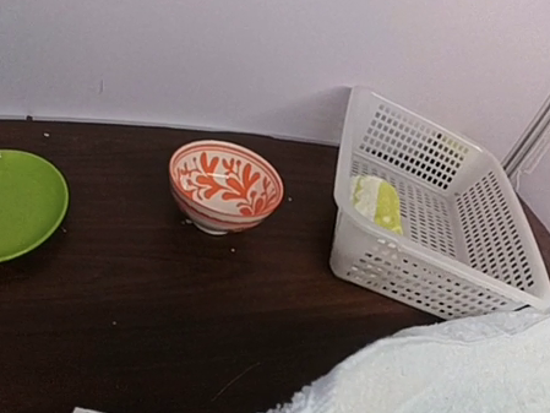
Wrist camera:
### closest to cam between point column 315, row 30 and point column 109, row 336?
Pretty sure it's point column 109, row 336.

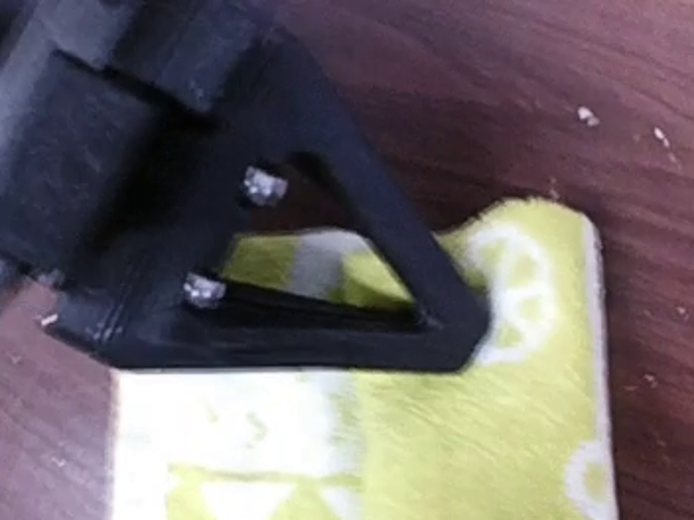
### closest to cam between point column 389, row 148 and point column 233, row 383?
Pretty sure it's point column 233, row 383.

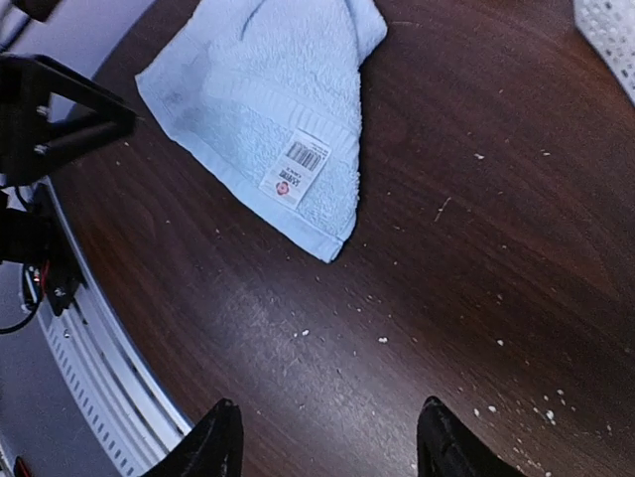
### closest to cam between point column 56, row 186 and point column 209, row 202?
Pretty sure it's point column 209, row 202.

